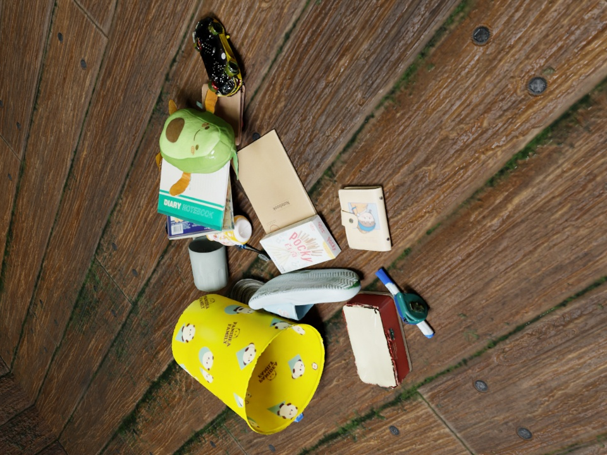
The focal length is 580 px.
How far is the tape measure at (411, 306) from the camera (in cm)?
99.6
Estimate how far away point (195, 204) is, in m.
1.22
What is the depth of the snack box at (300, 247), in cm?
113.5
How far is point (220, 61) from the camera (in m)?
1.06
